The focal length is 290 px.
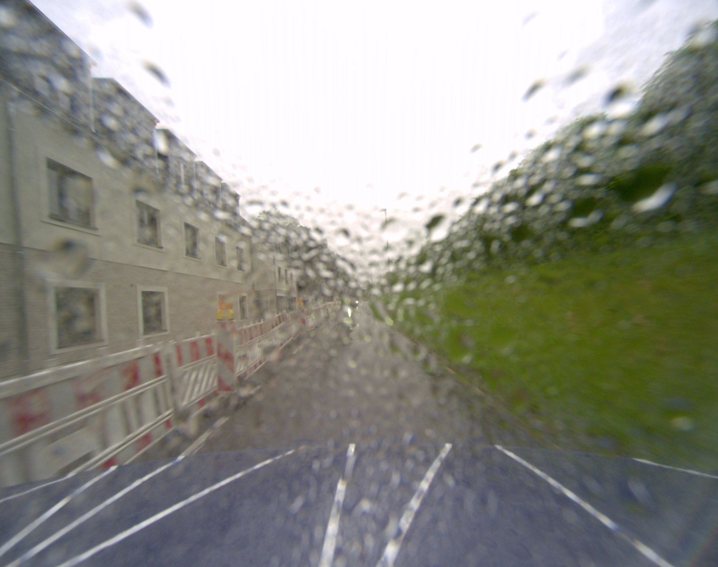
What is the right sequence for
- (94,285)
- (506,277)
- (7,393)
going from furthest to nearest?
(506,277)
(94,285)
(7,393)

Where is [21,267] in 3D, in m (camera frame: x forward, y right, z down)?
(5.60, -6.75, -0.32)

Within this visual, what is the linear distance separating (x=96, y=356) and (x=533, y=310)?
1054 cm

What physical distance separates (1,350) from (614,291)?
35.8 feet

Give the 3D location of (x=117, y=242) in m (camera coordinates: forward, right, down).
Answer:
(8.02, -6.84, -1.14)

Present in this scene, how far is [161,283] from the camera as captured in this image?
9.67 metres

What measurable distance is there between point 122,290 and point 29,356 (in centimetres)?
276

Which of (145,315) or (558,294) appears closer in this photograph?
(558,294)

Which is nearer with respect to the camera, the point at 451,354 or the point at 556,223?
the point at 451,354

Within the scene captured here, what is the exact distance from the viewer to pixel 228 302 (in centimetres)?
1460

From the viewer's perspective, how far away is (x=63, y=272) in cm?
640

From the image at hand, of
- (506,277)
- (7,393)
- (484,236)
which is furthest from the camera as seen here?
(484,236)

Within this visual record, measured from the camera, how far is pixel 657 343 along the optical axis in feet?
11.3

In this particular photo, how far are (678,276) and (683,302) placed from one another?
0.71m

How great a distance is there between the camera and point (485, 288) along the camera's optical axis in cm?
993

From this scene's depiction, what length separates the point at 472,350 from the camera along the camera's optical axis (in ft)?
21.5

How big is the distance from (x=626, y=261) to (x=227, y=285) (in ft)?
49.5

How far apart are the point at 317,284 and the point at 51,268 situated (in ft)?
137

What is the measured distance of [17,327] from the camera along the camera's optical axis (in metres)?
5.30

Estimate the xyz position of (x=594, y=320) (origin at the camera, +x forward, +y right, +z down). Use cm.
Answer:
(464, 379, 61)

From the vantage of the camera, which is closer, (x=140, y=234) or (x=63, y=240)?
(x=63, y=240)

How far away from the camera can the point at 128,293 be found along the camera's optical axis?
8168 mm

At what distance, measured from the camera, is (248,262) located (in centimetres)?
1788
